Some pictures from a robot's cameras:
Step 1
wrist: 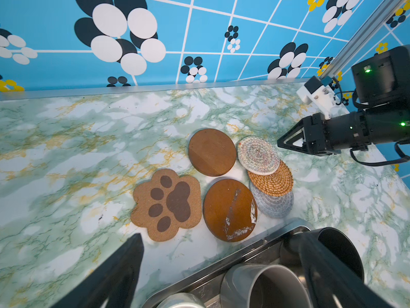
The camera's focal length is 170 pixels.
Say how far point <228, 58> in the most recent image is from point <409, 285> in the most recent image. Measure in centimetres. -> 65.1
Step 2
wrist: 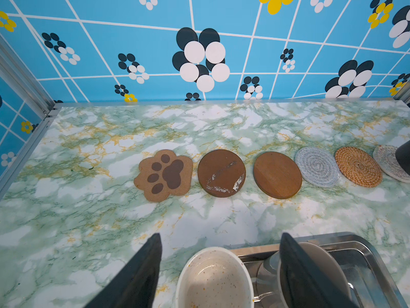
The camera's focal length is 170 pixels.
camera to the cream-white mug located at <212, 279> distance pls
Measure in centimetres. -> 28.6
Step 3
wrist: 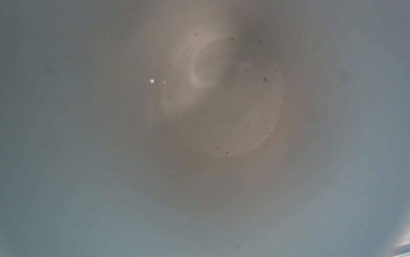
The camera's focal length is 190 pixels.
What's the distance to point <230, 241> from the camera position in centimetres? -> 6.5
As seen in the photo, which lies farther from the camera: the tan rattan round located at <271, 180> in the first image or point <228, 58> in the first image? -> point <228, 58> in the first image
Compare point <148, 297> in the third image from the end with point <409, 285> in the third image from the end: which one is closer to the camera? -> point <148, 297> in the third image from the end
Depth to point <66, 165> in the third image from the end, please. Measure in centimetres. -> 32.8
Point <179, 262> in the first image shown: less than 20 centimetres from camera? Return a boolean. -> false
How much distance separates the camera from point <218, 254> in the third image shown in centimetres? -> 6.3
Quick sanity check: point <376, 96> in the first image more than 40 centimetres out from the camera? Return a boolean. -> false
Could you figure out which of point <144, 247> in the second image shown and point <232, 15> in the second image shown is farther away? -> point <232, 15> in the second image shown
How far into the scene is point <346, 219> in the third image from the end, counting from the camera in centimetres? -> 38.5
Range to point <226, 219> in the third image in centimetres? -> 7.2
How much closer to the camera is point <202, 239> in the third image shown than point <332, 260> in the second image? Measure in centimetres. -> 13.6
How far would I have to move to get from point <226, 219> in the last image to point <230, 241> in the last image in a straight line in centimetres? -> 0.8
